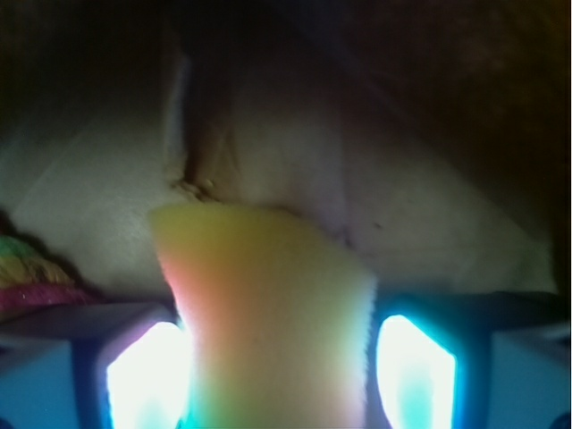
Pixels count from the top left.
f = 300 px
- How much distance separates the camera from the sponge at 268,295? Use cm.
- Looks like 8 centimeters.
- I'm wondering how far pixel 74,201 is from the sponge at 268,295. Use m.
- 0.06 meters
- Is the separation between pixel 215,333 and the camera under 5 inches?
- yes
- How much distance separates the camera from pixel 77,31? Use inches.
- Close to 3 inches.
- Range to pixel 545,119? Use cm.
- Close to 8 centimeters.
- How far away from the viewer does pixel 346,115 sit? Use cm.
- Around 8 centimeters.
